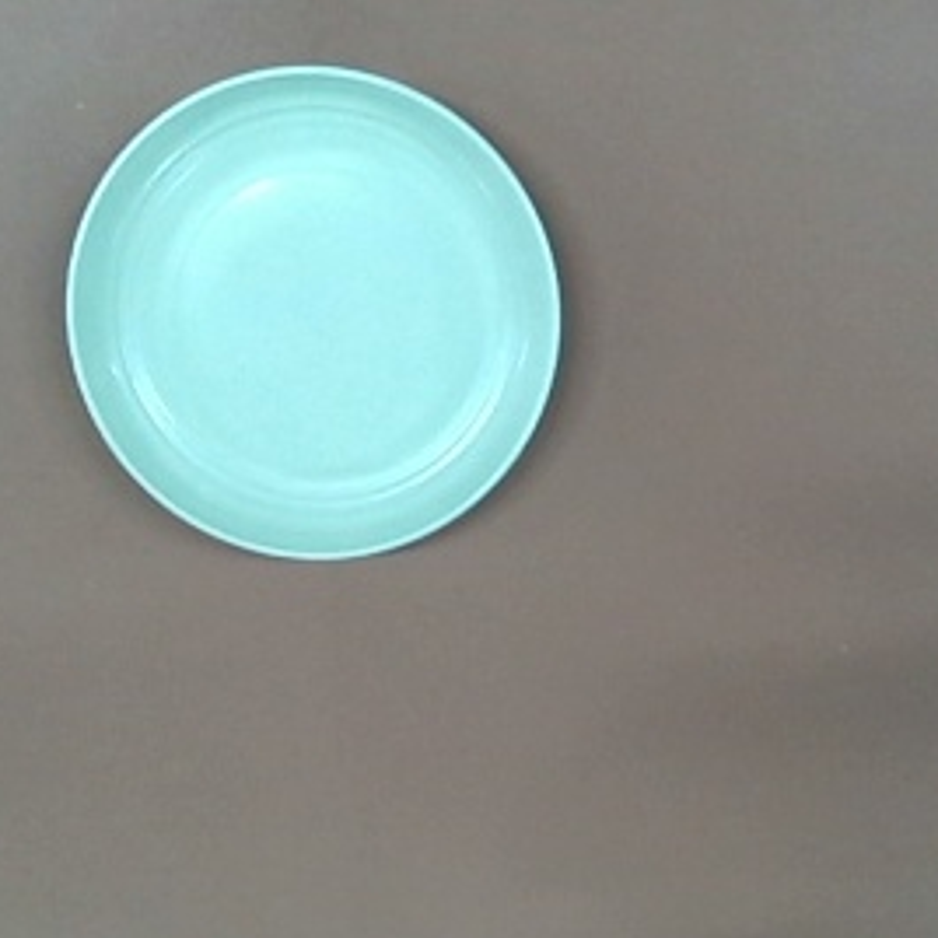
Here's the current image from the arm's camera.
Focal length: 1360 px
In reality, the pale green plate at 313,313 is 20.1 centimeters wide.
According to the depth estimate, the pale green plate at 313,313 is 56.6 centimeters from the camera.
